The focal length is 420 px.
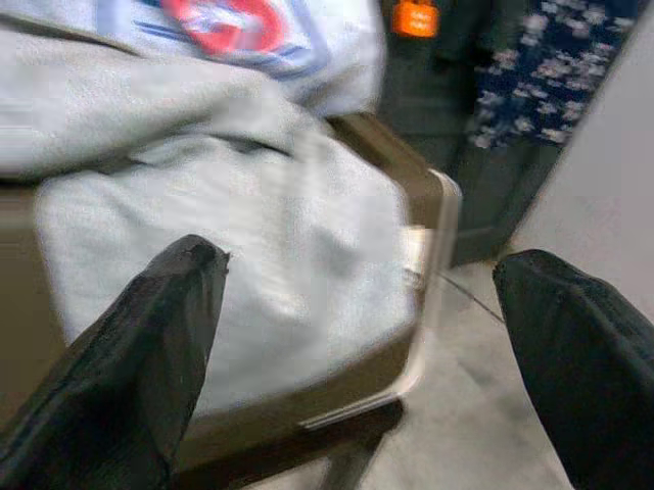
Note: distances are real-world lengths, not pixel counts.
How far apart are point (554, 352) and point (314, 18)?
309 millimetres

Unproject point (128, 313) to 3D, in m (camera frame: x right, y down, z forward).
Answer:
(-0.032, 0.012, 0.066)

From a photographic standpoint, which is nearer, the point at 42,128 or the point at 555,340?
the point at 555,340

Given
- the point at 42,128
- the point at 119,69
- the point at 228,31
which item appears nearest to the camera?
the point at 42,128

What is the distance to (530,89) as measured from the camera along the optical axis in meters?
0.890

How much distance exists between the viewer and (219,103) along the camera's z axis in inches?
8.80

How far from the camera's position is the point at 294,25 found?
302 mm

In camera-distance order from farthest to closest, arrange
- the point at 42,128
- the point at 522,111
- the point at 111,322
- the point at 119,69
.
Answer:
the point at 522,111
the point at 119,69
the point at 42,128
the point at 111,322

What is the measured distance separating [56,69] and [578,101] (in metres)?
1.097

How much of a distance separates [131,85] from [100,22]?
67 millimetres

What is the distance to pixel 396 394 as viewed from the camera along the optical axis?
0.349m

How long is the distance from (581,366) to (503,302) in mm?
32

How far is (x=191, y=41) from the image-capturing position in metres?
0.260

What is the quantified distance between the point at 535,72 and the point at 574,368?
37.59 inches

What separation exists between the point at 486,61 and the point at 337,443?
0.744 m

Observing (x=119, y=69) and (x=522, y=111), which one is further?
(x=522, y=111)

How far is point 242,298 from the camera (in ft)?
0.644

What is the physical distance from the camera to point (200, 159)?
21.6 centimetres

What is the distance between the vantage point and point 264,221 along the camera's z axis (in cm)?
21.4

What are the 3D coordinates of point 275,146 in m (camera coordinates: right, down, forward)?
(-0.028, -0.054, 0.234)

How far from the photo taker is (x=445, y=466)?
0.871 metres

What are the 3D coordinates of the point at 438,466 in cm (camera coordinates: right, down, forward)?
(23.9, 47.2, 86.9)

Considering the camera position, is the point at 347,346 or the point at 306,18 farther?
the point at 306,18
